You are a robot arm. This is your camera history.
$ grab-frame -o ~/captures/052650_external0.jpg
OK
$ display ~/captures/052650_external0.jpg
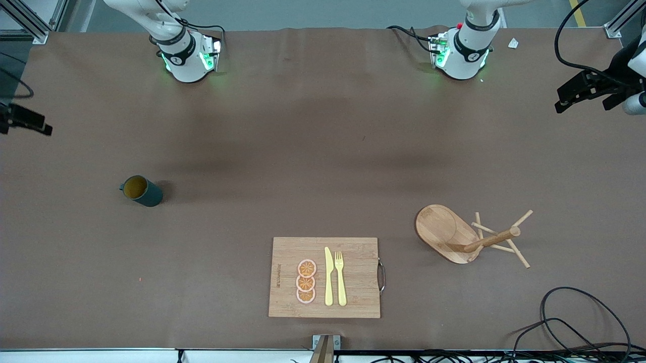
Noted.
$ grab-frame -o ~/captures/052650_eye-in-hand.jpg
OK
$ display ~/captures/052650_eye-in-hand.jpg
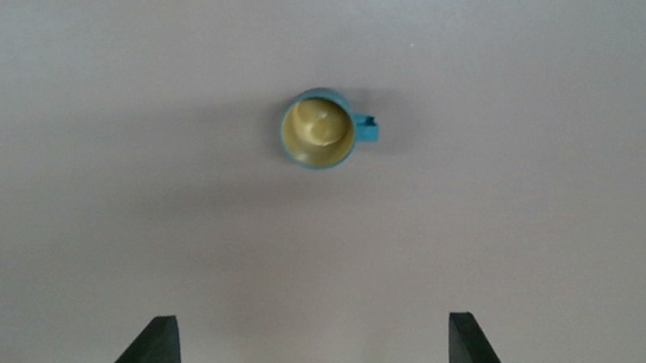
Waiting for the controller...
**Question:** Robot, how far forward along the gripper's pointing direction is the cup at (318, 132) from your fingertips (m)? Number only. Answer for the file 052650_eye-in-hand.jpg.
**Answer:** 0.422

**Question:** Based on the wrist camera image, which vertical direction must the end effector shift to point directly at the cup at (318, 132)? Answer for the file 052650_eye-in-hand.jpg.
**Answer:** up

